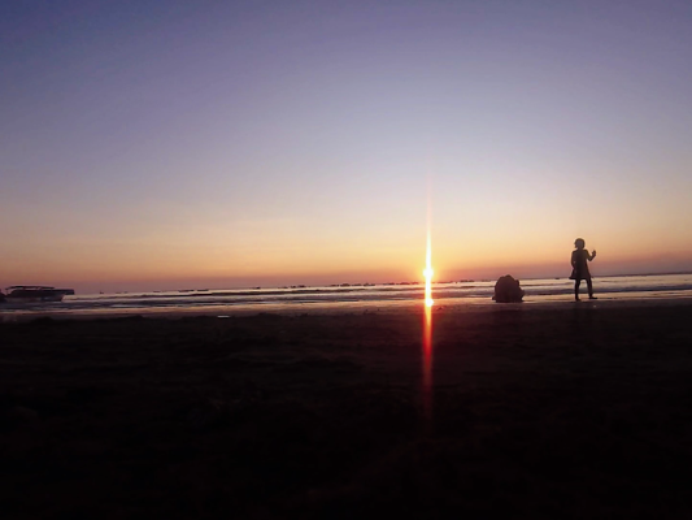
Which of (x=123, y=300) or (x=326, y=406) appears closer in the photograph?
(x=326, y=406)

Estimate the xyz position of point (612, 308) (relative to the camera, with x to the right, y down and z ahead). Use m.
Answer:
(7.33, 1.34, 14.42)

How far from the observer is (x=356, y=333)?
11.6m

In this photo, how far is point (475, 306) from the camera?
20.4 metres

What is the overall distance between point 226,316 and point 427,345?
1195 cm

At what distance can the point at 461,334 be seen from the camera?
10.4m

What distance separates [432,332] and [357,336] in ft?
5.16

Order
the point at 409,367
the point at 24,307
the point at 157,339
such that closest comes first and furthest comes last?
the point at 409,367 → the point at 157,339 → the point at 24,307

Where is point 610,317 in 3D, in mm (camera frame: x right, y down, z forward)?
(6080, 1327, 12031)

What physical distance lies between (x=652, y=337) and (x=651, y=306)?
736 cm

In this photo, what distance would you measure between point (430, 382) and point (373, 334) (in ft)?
16.7

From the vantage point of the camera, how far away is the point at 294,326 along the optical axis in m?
13.8

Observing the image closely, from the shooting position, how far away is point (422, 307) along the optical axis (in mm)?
21235

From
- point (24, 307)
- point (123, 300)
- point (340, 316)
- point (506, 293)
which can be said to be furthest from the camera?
point (123, 300)

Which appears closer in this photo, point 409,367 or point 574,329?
point 409,367

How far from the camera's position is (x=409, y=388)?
584cm

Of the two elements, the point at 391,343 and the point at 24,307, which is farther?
the point at 24,307

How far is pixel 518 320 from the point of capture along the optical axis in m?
12.5

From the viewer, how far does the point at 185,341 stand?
436 inches

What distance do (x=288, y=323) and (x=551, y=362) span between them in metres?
9.07

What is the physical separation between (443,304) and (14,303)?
42453mm

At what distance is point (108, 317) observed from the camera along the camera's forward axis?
20.1m

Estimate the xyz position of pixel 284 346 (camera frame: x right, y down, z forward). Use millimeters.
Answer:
(-1107, 1578, 9916)
